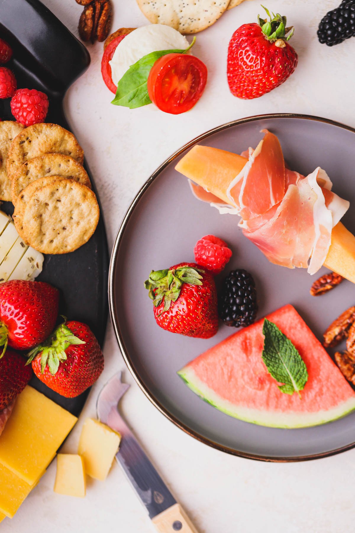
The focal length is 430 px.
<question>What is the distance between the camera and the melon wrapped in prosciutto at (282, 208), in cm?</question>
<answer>23.1 cm</answer>
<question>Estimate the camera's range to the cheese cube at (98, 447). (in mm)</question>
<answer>268 mm</answer>
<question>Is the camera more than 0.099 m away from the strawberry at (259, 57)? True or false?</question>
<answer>true</answer>
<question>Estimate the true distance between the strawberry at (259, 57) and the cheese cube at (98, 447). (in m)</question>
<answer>0.247 m</answer>
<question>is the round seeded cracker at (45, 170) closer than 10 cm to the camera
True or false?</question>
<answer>false</answer>
